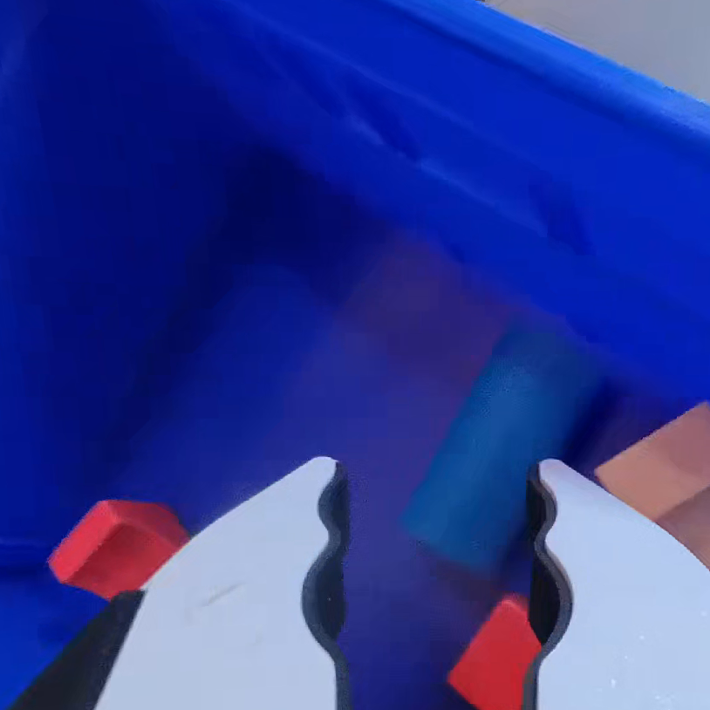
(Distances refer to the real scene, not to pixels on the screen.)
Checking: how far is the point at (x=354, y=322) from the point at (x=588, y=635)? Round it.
Roughly 0.16 m
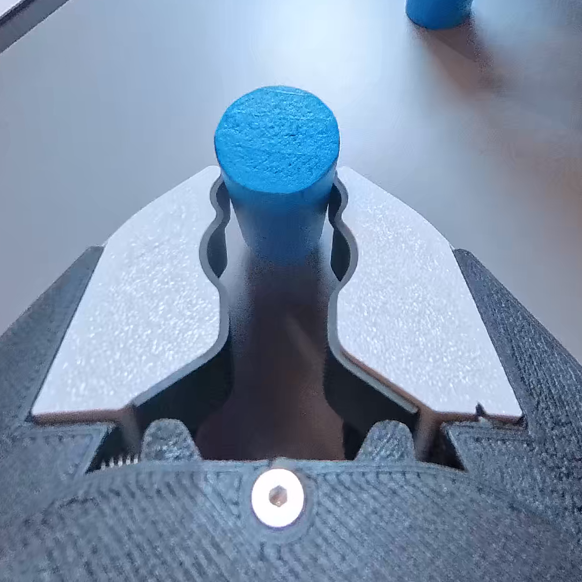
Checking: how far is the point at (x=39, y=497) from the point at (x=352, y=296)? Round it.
Roughly 0.06 m
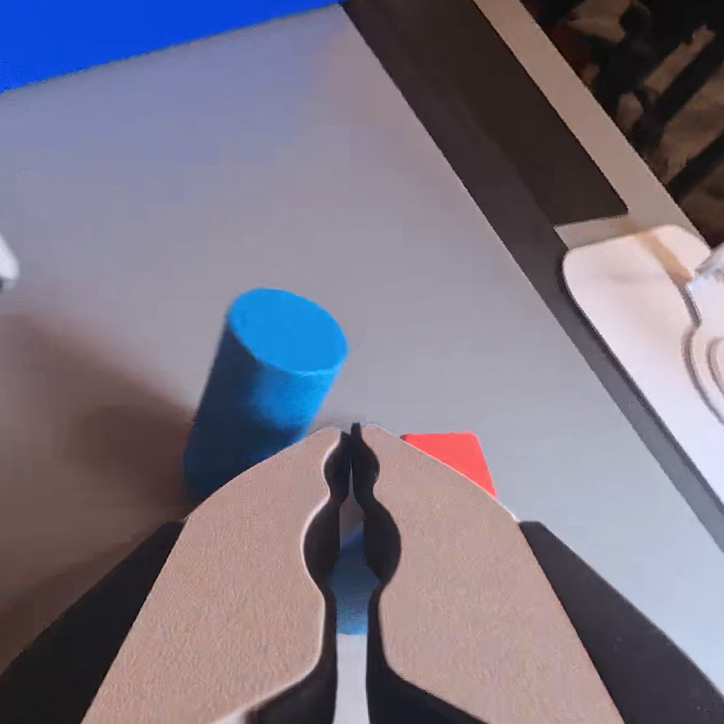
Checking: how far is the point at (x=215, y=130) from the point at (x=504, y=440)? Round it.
Roughly 0.18 m
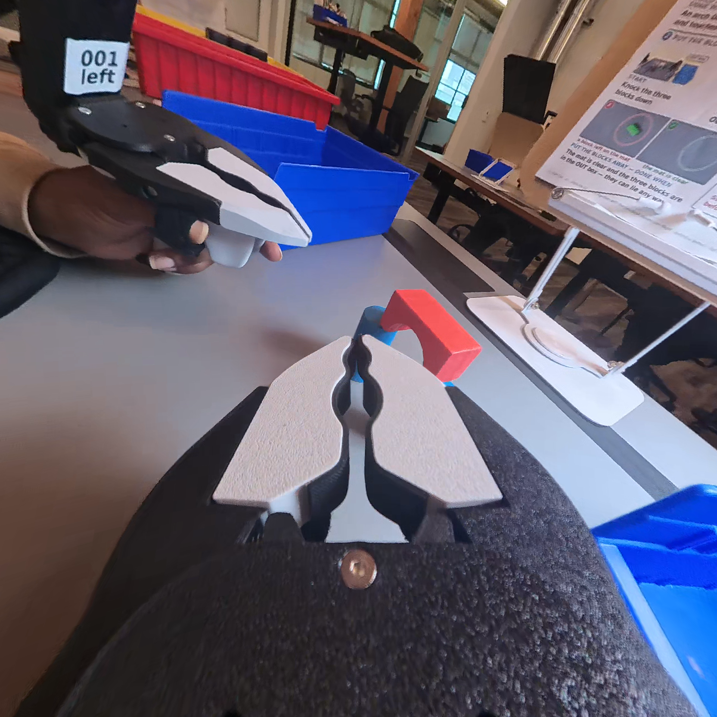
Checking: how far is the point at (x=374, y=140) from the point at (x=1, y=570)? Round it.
Roughly 3.78 m
